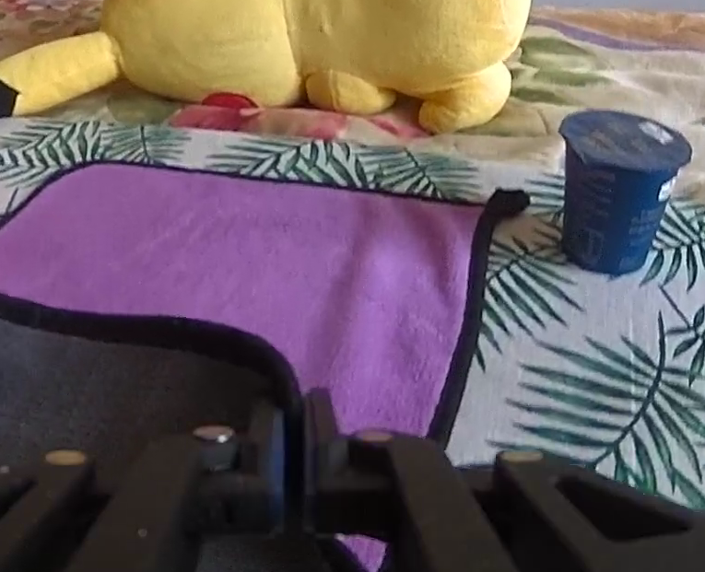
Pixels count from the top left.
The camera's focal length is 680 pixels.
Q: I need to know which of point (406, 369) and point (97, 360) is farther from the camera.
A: point (406, 369)
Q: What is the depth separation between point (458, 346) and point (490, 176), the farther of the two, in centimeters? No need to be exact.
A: about 12 cm
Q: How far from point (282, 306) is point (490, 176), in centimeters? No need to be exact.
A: about 16 cm
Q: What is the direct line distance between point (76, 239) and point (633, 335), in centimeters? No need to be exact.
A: about 28 cm
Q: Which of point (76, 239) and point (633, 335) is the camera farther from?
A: point (76, 239)
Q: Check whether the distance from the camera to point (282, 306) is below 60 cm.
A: yes
